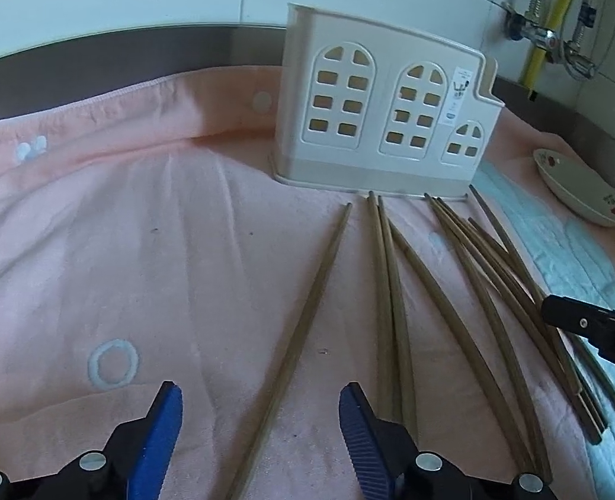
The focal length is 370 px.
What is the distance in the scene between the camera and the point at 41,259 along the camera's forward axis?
0.593 feet

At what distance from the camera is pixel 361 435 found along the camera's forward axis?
0.09 m

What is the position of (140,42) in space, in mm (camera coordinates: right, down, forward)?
(-142, -195, 269)

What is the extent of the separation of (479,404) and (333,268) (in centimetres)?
11.7

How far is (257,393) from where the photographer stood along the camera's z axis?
151 mm

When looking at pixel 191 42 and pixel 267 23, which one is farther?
pixel 267 23

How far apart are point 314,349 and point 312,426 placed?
0.135ft

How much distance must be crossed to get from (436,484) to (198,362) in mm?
123

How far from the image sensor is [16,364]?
0.13 m

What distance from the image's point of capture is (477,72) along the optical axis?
246 millimetres

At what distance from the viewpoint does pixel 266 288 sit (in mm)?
200

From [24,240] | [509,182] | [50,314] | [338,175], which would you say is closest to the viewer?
[50,314]

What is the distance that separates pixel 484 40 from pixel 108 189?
19.97 inches

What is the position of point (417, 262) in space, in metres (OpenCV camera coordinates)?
(0.074, 0.007, 0.237)

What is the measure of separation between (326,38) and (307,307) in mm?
179

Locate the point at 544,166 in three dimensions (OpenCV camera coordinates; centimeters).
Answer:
(37.1, -14.1, 47.3)

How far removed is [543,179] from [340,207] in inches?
14.16

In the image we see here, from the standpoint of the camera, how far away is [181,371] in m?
0.15

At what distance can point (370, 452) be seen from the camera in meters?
0.08

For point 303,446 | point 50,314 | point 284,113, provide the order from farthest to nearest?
1. point 284,113
2. point 50,314
3. point 303,446

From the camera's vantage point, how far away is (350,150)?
0.920 feet

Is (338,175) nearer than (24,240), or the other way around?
(24,240)
